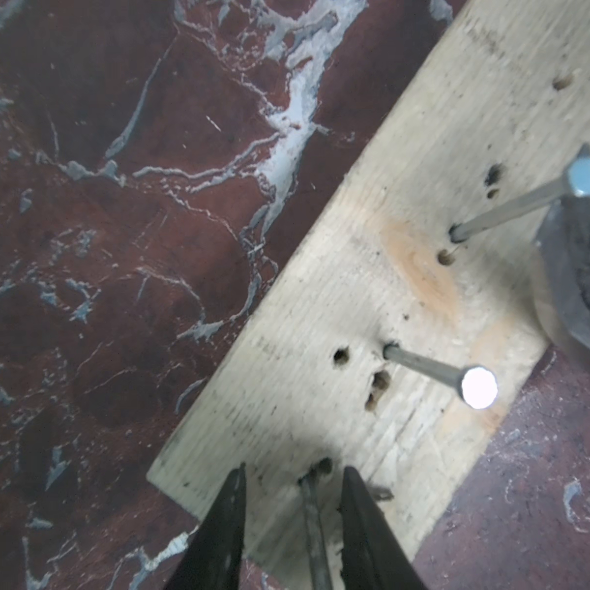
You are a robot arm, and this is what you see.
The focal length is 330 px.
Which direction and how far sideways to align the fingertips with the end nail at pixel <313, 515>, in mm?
The left/right gap between the gripper fingers and the end nail at pixel <313, 515> measures 5 mm to the right.
